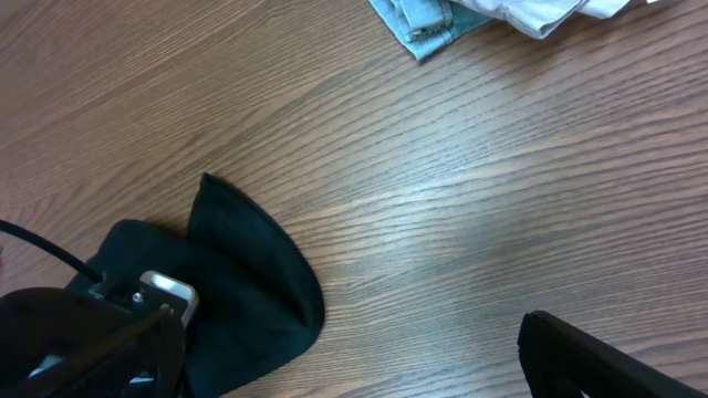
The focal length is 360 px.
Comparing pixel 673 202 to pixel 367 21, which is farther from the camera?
pixel 367 21

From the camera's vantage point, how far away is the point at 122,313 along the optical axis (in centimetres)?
19.1

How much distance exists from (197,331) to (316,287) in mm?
143

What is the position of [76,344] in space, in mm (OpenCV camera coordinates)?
(-118, 63, 153)

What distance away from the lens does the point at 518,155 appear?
0.293 metres

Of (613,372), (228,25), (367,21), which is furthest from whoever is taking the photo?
(228,25)

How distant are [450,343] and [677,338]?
162 millimetres

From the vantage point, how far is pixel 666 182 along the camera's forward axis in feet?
0.861

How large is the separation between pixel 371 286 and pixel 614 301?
19.3 centimetres

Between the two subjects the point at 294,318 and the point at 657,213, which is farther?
the point at 294,318

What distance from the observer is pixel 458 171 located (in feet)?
1.009

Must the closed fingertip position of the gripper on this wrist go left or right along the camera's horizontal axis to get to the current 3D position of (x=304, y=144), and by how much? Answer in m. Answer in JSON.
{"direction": "left", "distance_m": 0.045}

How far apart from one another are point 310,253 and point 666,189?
0.293 meters

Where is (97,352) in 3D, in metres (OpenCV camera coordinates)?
(-0.048, 0.029, 0.067)

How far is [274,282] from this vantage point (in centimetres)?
34.6

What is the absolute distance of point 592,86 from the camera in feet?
0.907

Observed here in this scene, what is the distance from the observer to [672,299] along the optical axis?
0.262 m

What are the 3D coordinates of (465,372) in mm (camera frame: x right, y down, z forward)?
(98, 150, 306)

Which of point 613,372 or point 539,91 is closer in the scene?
point 613,372

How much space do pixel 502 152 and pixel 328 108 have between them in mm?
162

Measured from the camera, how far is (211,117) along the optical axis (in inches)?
15.11

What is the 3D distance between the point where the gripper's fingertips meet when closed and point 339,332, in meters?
0.264

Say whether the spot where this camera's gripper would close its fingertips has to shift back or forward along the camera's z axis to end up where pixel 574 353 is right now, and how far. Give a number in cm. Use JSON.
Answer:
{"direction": "back", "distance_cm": 2.3}

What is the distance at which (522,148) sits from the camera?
0.292 metres

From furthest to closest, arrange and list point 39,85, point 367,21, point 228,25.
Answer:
point 39,85
point 228,25
point 367,21

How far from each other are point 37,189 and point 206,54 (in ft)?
0.999

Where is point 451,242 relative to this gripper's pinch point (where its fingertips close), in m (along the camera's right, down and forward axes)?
(0.087, 0.004, 0.215)
